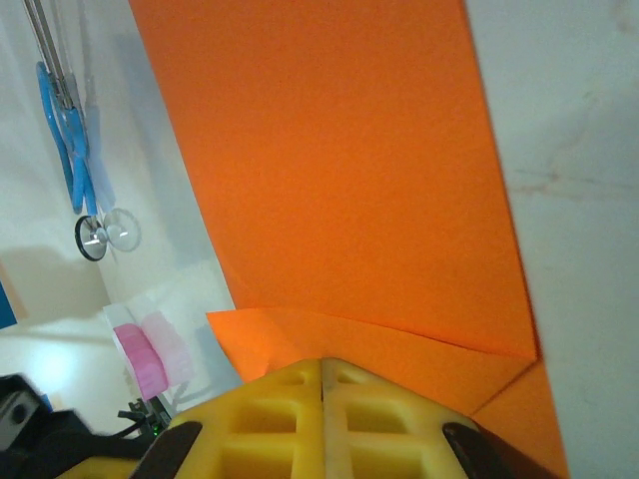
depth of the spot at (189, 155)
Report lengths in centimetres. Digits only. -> 12.3
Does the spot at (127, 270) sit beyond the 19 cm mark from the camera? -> yes
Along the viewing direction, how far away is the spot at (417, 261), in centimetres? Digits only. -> 6.3
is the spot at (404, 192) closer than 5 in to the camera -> yes
